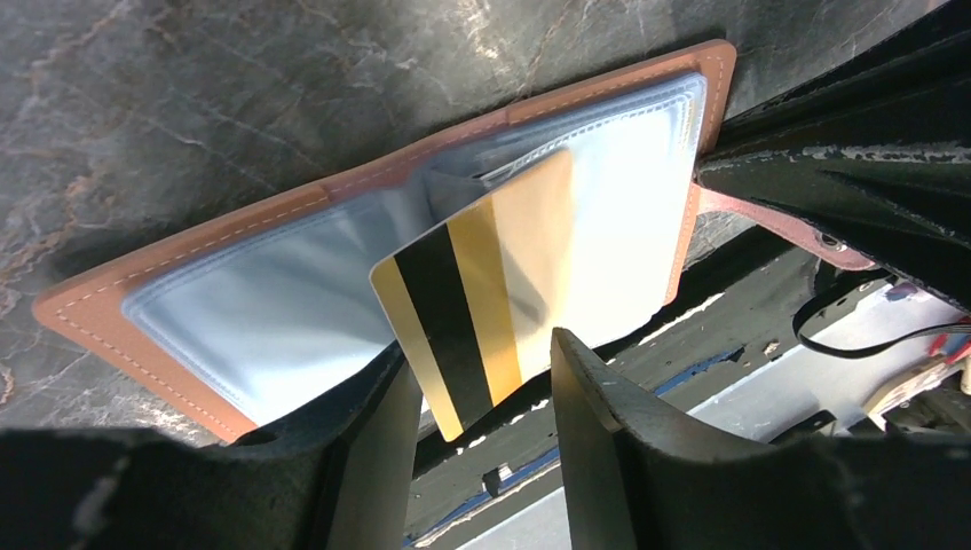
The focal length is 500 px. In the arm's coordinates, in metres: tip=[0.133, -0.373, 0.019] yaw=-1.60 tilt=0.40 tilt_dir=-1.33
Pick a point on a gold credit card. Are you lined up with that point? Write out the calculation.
Gold credit card: at (492, 269)
Where the gripper would land: (486, 338)
Gap right in the image ≈ -0.001 m
Gap up in the image ≈ 0.034 m
Image right, in the arm's axes = (cos(yaw), sin(yaw)) = (cos(-1.60), sin(-1.60)) = (-0.029, -1.000)
Image up, in the arm's axes = (-sin(yaw), cos(yaw)) = (1.000, -0.029)
Move = gap right × image right + gap up × image up = -0.001 × (-0.029, -1.000) + 0.034 × (1.000, -0.029) = (0.034, 0.000) m
Goal = tip + move = (0.133, -0.373) + (0.034, 0.000) = (0.167, -0.373) m
Length of the move = √(0.034² + 0.000²) = 0.034 m
Lined up (within 0.02 m)? 0.034 ≥ 0.02, so no
